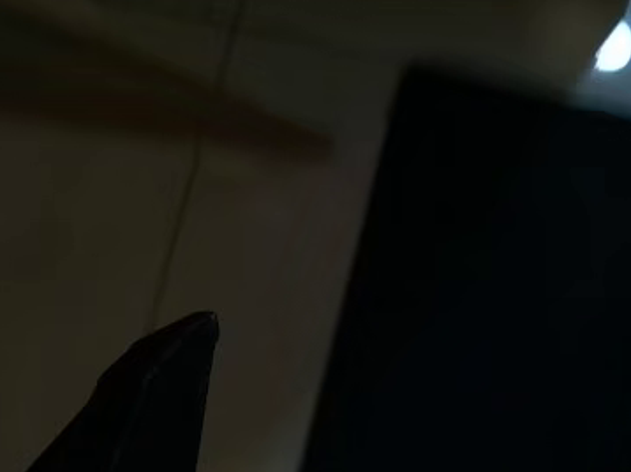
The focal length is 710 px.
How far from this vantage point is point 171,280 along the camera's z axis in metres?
0.66

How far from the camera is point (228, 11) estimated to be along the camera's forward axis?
0.68m

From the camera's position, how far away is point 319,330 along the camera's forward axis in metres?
0.62

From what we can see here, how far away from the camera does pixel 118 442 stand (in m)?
0.08

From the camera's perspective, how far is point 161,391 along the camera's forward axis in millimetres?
88

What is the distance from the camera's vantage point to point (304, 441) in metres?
0.61

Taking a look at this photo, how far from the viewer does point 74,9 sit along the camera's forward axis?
709 mm

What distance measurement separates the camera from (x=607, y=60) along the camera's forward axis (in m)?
0.60
